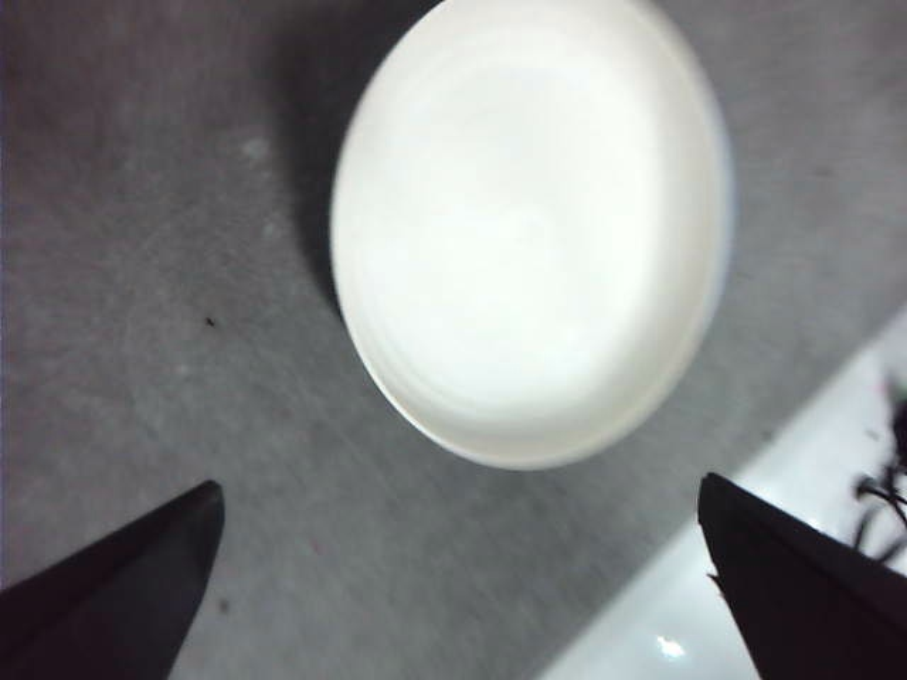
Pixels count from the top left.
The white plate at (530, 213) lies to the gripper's right.
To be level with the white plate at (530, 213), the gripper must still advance 19.2 centimeters.
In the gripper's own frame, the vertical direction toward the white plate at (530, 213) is up.
